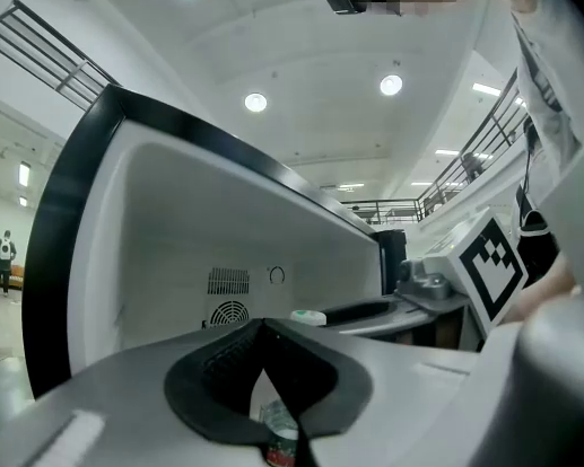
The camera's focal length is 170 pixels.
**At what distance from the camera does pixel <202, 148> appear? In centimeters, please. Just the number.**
8.6

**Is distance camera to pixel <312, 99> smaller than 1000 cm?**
Yes.

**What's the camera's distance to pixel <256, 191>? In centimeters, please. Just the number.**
12.3

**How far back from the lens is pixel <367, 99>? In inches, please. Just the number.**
163.9

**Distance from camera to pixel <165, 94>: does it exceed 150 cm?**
Yes.

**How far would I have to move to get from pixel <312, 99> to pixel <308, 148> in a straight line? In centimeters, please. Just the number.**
197.2

